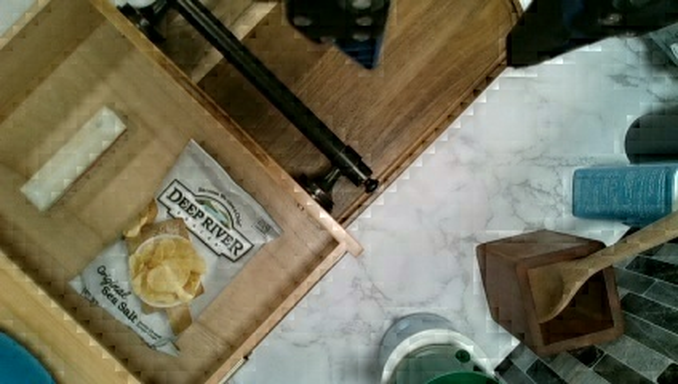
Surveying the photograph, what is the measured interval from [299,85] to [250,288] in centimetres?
22.2

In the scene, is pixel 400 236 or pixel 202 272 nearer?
pixel 202 272

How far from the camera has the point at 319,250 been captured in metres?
0.52

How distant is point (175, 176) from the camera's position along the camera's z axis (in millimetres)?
490

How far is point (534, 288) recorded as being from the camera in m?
0.46

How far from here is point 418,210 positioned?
553 millimetres

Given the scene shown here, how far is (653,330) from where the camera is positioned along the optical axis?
0.43 m

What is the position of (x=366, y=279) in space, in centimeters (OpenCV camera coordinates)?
(2.3, 10.4, 55.3)

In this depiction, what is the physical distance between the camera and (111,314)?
1.564 ft

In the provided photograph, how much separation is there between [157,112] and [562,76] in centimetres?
44.4

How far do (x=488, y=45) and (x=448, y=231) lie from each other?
0.682 ft

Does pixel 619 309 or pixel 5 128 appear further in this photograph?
pixel 5 128

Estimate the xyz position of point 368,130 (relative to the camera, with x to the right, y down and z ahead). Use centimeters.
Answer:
(2.4, -6.1, 53.4)

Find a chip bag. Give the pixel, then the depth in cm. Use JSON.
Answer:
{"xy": [179, 248], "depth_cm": 47.6}

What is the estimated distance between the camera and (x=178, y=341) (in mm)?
517

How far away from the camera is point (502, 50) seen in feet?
1.76

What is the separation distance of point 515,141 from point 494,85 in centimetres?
6.7
